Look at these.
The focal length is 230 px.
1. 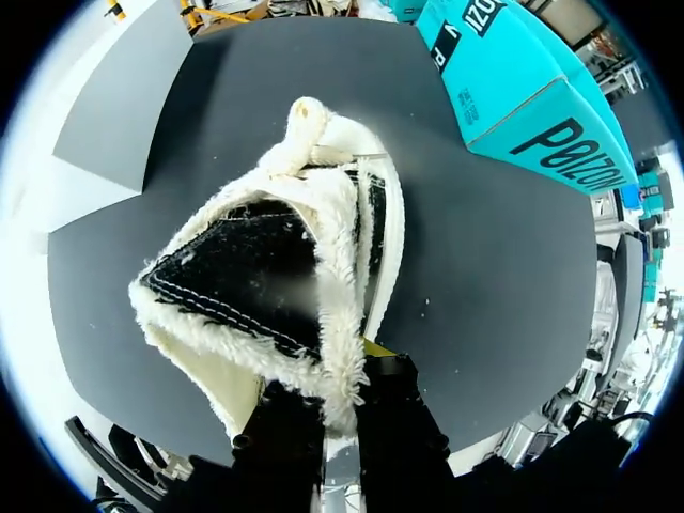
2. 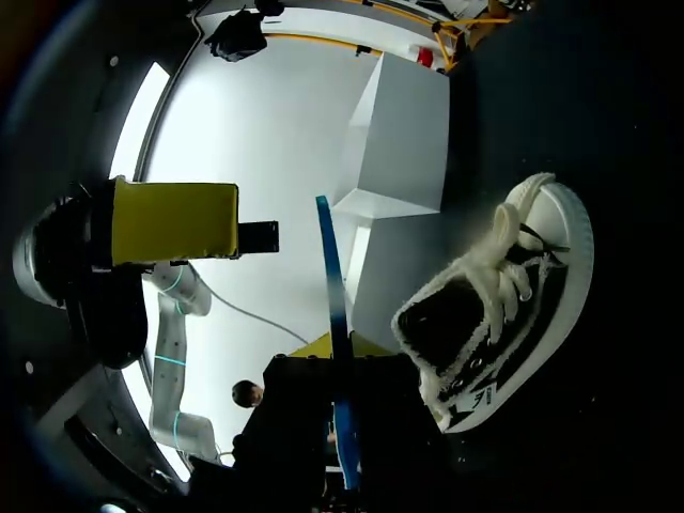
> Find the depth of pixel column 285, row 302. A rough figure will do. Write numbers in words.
one hundred fifty-seven centimetres
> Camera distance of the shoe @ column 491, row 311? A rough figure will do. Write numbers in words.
eleven centimetres
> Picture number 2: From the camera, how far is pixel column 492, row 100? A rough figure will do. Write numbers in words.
twenty-one centimetres
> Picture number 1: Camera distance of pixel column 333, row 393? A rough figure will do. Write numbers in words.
seven centimetres
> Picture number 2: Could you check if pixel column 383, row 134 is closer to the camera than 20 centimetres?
no
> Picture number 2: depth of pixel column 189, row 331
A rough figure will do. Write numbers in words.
one hundred forty-seven centimetres
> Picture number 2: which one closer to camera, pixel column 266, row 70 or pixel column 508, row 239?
pixel column 508, row 239
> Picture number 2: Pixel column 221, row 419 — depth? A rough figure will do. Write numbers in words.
one hundred sixty centimetres
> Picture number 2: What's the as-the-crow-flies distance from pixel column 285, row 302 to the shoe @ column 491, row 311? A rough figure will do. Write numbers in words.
one hundred fifty-eight centimetres
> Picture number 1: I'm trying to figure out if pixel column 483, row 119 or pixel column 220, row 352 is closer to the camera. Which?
pixel column 220, row 352
